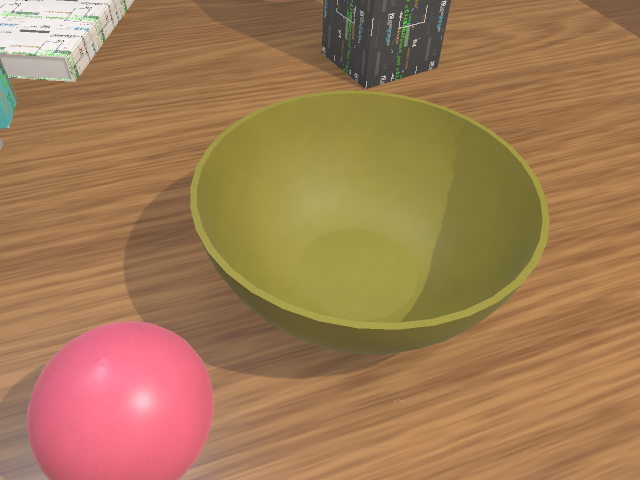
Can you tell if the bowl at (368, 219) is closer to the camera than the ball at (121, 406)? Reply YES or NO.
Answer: NO.
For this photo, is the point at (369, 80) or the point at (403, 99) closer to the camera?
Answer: The point at (403, 99).
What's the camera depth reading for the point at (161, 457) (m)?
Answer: 0.183 meters.
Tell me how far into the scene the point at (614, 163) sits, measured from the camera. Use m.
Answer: 0.381 meters.
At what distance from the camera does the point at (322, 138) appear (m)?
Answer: 0.319 meters.
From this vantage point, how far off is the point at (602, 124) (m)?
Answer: 0.415 meters.
